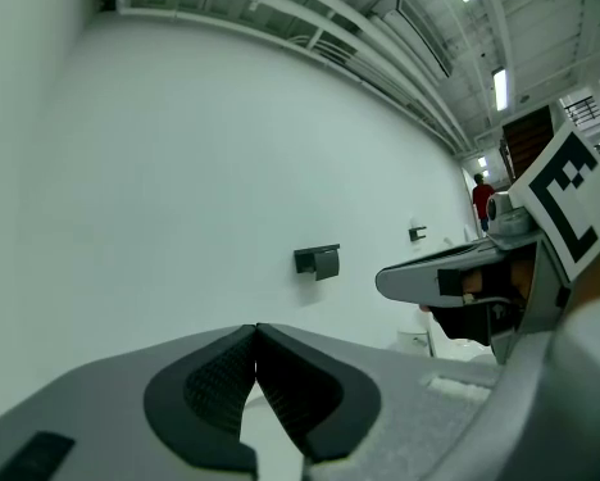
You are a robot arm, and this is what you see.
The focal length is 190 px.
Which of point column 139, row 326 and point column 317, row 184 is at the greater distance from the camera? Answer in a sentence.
Between point column 317, row 184 and point column 139, row 326, the one that lies farther from the camera is point column 317, row 184.

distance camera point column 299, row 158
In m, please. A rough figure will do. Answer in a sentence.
From the viewpoint of this photo, point column 299, row 158 is 0.93 metres away.

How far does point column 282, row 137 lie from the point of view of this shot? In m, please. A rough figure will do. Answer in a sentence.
In camera coordinates, point column 282, row 137 has a depth of 0.89 metres.

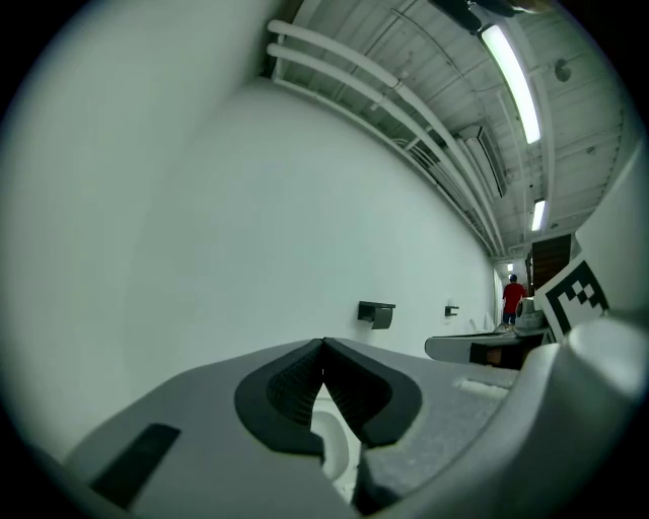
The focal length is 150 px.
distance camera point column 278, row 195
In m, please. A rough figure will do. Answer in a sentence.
From the viewpoint of this photo, point column 278, row 195 is 0.67 metres away.

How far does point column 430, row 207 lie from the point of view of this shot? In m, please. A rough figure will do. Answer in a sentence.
In camera coordinates, point column 430, row 207 has a depth of 1.38 metres.

